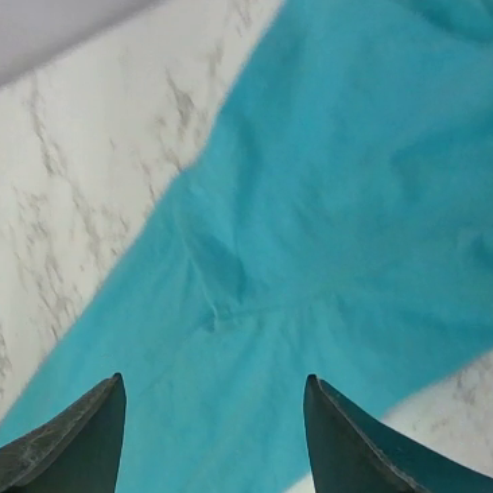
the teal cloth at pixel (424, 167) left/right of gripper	Right.
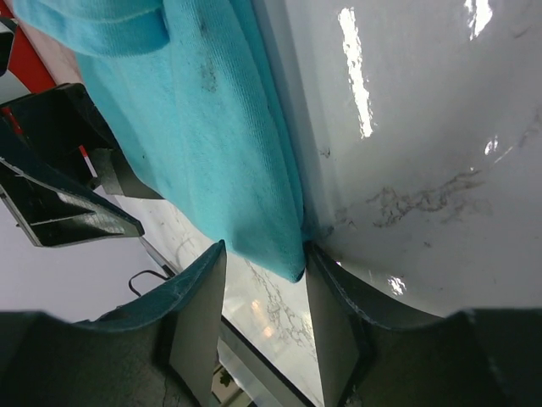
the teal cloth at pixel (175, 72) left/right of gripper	Left.
